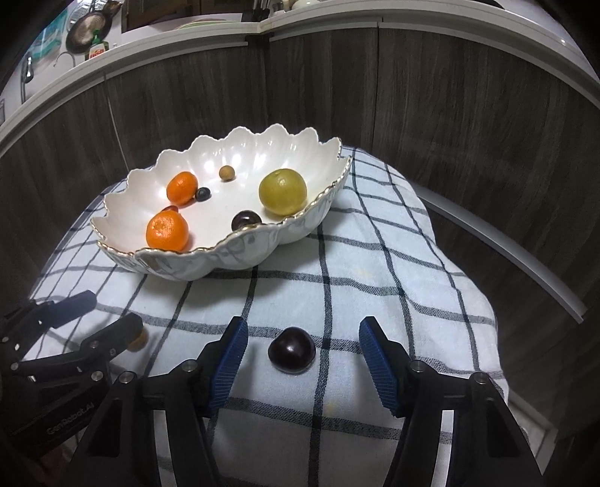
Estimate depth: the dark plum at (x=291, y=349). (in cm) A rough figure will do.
12 centimetres or so.
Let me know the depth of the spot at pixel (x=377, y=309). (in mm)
It's 157 millimetres away.
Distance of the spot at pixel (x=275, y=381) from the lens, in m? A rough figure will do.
It's 0.13 metres away.
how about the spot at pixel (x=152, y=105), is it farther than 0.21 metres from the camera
yes
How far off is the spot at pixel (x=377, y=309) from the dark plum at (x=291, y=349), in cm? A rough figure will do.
Around 7 centimetres.
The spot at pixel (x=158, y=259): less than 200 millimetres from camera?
yes
